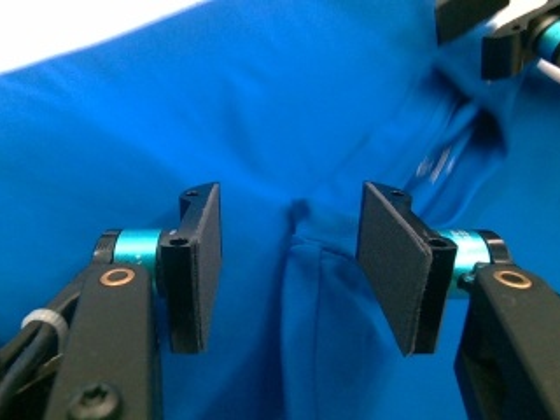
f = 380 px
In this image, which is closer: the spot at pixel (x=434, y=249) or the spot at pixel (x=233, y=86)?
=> The spot at pixel (x=434, y=249) is closer to the camera.
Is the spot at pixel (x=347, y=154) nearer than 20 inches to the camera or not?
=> Yes.
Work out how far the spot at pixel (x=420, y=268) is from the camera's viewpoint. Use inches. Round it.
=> It's roughly 3 inches from the lens.
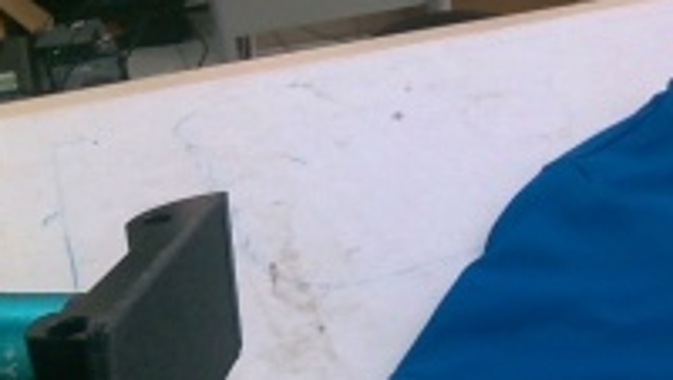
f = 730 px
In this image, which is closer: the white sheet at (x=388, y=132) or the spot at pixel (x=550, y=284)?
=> The spot at pixel (x=550, y=284) is closer to the camera.
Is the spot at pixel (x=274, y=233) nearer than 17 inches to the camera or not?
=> Yes.
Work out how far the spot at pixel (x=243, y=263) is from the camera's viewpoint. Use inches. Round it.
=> It's roughly 9 inches from the lens.
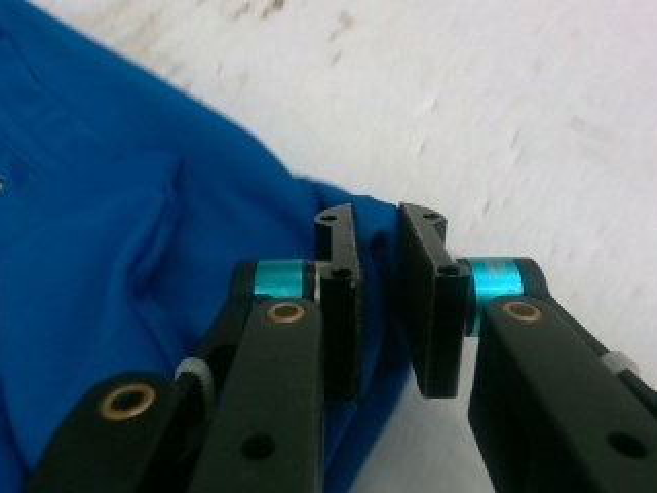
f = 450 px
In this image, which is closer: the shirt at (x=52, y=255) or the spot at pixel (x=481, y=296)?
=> The spot at pixel (x=481, y=296) is closer to the camera.
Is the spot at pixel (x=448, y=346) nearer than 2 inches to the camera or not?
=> No.
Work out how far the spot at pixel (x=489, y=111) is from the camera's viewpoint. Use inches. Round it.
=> It's roughly 6 inches from the lens.
